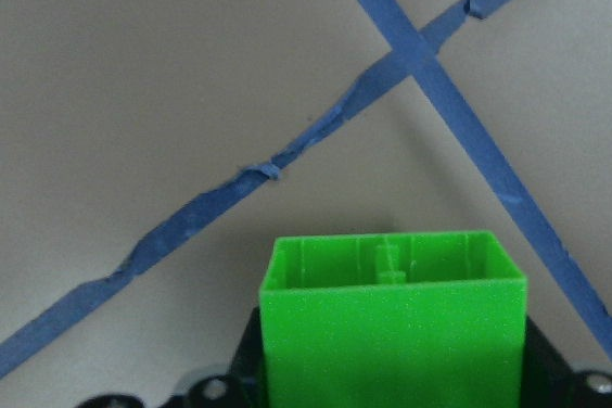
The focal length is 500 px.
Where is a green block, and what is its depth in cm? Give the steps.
Position in the image: (377, 320)
Edges: (262, 320), (524, 320)
Span in pixels = 524 − 262 = 262 px
Physical span ≈ 6.2 cm
Depth = focal length × physical span / span in pixels = 500 × 6.2 / 262 = 11.8 cm
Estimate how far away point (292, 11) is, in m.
0.161
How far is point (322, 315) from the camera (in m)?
0.116
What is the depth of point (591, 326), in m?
0.186
